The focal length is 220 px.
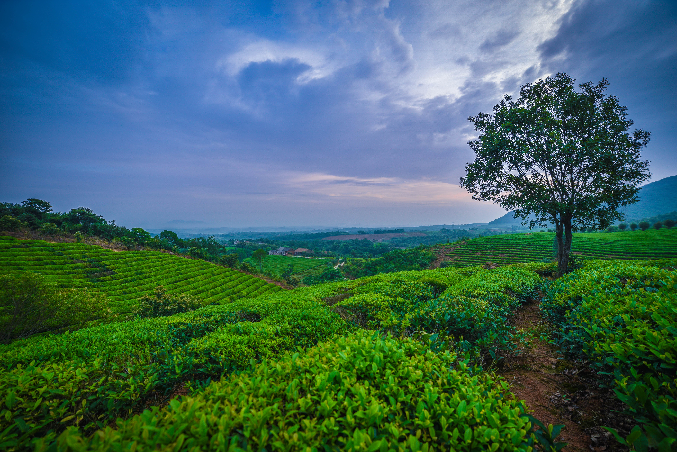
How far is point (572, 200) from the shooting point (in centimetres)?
962

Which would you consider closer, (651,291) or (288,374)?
(288,374)

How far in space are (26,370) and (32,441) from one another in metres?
2.04

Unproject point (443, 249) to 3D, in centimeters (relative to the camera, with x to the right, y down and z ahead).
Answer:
(2880, 631, 6006)

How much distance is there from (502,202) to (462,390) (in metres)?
12.2

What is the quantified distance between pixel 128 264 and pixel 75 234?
15.5 metres

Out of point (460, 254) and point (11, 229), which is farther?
point (460, 254)

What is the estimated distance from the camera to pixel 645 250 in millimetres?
38250

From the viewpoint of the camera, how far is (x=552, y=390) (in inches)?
139

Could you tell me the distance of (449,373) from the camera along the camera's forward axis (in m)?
2.51

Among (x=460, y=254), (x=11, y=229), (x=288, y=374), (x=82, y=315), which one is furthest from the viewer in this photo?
(x=460, y=254)

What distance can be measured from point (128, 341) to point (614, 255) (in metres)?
64.6

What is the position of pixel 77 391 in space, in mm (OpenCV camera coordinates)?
(-3567, 2254, 2992)

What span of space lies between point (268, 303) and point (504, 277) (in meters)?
9.23

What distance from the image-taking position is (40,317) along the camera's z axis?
1365 centimetres

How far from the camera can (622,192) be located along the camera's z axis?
9.07 meters

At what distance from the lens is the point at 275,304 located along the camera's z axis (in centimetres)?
720

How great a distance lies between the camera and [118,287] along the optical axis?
97.6 feet

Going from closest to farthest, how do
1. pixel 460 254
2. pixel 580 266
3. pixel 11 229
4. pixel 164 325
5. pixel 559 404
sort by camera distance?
pixel 559 404
pixel 164 325
pixel 580 266
pixel 11 229
pixel 460 254

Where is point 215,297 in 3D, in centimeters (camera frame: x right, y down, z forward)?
(-1817, 1049, 3228)

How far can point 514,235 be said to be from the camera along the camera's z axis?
72.4m

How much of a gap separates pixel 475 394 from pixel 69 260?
49591mm

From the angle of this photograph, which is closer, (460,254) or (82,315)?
(82,315)
